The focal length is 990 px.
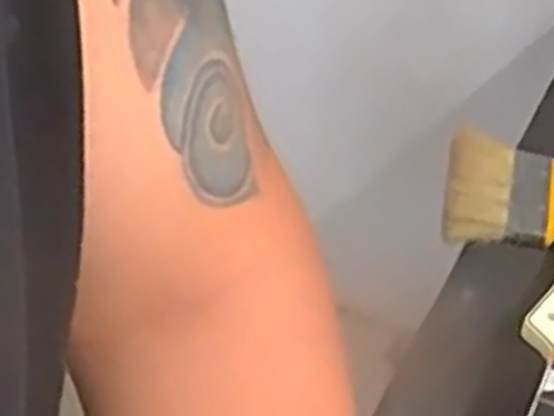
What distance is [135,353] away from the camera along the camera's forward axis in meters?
0.358

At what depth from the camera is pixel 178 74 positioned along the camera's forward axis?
0.305 metres

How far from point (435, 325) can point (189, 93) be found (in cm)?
50.8

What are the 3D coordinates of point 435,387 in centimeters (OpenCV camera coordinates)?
(12.0, 13.6, 73.9)

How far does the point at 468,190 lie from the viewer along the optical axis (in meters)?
0.816

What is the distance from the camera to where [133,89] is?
292 millimetres

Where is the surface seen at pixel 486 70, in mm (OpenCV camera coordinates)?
(216, -142, 1004)

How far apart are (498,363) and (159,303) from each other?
0.427 meters

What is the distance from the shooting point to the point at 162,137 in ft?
1.009

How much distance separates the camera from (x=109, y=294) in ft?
1.165

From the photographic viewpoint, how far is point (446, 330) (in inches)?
30.26

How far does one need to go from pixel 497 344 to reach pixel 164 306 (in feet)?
1.440

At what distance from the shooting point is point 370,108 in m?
1.025

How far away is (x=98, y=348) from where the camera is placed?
0.366m

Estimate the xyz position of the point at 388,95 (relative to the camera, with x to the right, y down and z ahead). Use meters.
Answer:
(0.117, -0.117, 1.029)
